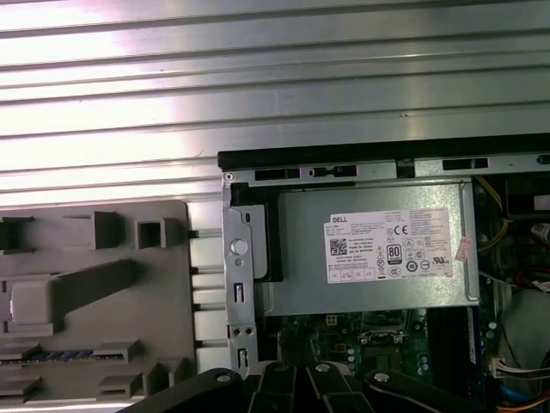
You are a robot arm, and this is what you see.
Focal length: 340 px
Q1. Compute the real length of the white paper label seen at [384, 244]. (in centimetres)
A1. 8

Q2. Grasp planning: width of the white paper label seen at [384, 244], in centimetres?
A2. 4

